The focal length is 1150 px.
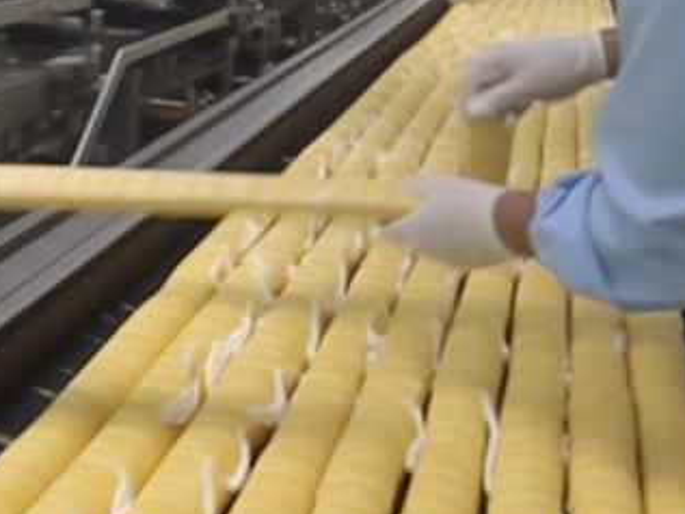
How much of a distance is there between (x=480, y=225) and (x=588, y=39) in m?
0.66

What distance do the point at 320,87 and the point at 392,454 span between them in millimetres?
1415

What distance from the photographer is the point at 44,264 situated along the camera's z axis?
4.15 ft

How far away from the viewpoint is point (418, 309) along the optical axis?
1.34 meters

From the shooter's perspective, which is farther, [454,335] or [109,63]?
[109,63]

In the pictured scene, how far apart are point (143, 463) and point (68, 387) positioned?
150 millimetres

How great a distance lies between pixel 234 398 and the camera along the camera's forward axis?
1073 mm

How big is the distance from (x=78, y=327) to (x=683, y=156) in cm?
68

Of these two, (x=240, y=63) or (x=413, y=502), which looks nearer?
(x=413, y=502)

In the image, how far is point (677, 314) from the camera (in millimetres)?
1390

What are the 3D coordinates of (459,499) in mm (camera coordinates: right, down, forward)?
(88, 197, 980)

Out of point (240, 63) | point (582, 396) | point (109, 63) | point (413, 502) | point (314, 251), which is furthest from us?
point (240, 63)

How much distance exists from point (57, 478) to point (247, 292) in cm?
43

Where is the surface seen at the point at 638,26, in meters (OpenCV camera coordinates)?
(0.21, -0.17, 0.89)

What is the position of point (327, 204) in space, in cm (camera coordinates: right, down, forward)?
(-2, -5, 116)

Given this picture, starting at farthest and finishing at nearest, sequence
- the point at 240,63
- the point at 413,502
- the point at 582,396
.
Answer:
1. the point at 240,63
2. the point at 582,396
3. the point at 413,502

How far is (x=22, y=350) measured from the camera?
1.14 meters

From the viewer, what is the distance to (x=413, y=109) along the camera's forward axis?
7.52ft

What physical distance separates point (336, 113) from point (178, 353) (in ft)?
4.36

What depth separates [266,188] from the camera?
1.14m

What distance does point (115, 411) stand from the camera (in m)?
1.04

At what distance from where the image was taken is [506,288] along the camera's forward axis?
1407 millimetres
